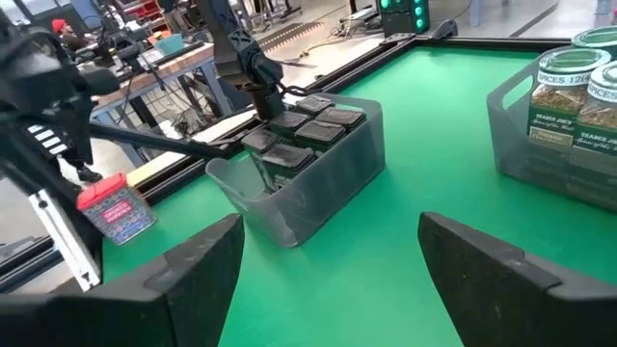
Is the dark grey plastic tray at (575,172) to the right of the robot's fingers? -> Yes.
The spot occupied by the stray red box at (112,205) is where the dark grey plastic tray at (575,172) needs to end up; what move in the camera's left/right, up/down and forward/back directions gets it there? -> Left: 497mm, down: 45mm, forward: 160mm.
